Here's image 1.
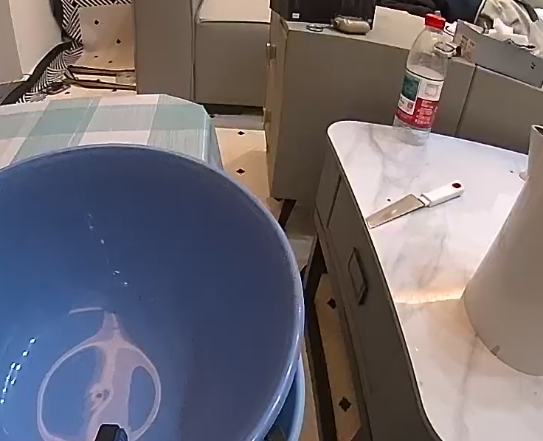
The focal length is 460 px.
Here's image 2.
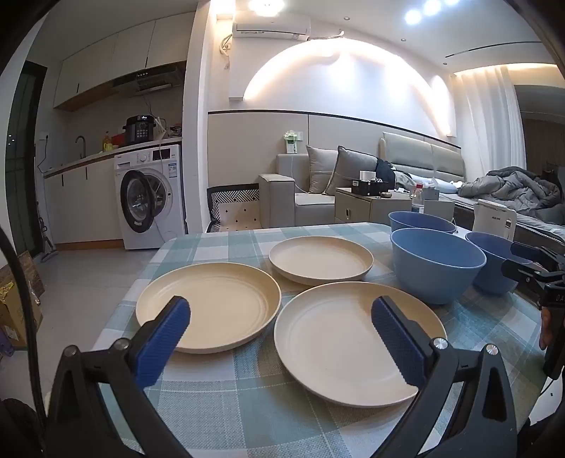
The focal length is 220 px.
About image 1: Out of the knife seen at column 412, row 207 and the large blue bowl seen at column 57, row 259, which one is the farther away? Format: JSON {"estimate": "knife"}
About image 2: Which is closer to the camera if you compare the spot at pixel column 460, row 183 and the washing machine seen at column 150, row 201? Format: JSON {"estimate": "washing machine seen at column 150, row 201"}
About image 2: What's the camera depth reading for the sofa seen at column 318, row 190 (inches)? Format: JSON {"estimate_in": 77.2}
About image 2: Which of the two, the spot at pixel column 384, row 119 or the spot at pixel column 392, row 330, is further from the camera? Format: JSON {"estimate": "spot at pixel column 384, row 119"}
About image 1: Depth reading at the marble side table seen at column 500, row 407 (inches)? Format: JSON {"estimate_in": 14.6}
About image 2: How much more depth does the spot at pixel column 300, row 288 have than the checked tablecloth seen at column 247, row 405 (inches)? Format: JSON {"estimate_in": 7.6}
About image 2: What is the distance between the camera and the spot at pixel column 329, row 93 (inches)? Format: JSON {"estimate_in": 78.8}
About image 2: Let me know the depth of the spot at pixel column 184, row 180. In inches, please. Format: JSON {"estimate_in": 60.1}
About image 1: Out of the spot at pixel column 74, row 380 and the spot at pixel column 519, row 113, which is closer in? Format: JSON {"estimate": "spot at pixel column 74, row 380"}
